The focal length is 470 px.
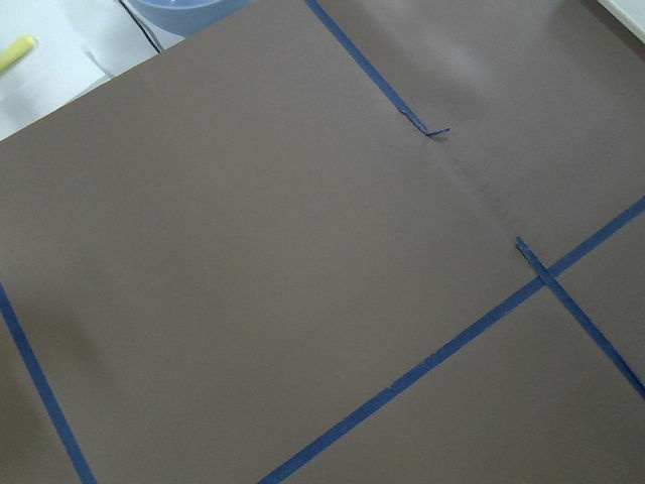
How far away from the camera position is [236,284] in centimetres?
40.9

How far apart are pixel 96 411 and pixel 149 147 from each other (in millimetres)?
240

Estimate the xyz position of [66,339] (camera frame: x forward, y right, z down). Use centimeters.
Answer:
(39.8, -21.9, 8.0)

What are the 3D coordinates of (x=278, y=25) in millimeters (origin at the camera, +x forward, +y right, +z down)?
(490, -46, -229)

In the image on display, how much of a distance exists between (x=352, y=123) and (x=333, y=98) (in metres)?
0.034

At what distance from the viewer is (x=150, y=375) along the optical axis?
1.271 ft

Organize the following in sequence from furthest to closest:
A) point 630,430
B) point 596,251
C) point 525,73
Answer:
1. point 525,73
2. point 596,251
3. point 630,430

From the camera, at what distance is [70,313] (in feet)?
1.327

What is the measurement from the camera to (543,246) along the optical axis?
0.414m

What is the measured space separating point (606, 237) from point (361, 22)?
318 mm

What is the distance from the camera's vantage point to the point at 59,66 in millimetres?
590

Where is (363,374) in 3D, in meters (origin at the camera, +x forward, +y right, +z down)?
(0.385, 0.033, 0.107)

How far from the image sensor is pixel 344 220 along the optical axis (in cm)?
42.5

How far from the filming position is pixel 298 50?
1.576 feet

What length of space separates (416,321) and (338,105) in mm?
221

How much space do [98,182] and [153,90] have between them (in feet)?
0.356

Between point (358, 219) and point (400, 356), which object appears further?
point (358, 219)

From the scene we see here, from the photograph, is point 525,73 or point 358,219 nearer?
point 358,219

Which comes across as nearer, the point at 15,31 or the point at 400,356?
the point at 400,356

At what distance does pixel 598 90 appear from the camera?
46.0 cm

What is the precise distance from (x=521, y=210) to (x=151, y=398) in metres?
0.358

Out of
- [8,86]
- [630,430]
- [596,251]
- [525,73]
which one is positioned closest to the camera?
[630,430]

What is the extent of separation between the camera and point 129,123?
459mm
